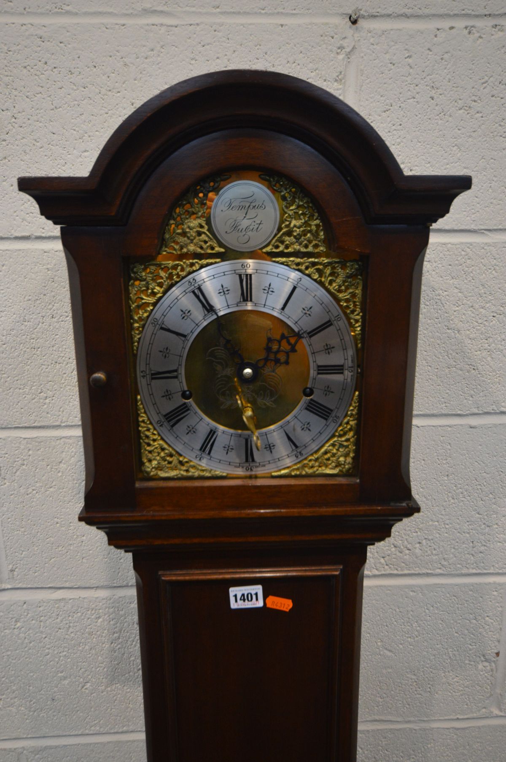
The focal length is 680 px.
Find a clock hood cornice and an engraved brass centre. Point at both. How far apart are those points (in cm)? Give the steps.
Clock hood cornice: pixel (249, 112), depth ≈ 65.8 cm
Engraved brass centre: pixel (242, 352), depth ≈ 72.1 cm
Offset in the image plane ≈ 23.1 cm
Depth offset = 72.1 − 65.8 = 6.3 cm
Distance = √(offset in the image plane² + depth offset²) = √(23.1² + 6.3²) = 23.9 cm
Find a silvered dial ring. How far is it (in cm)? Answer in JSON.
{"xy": [234, 345], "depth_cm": 72.0}
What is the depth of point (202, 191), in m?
0.689
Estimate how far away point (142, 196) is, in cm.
67.7
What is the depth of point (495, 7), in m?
0.875
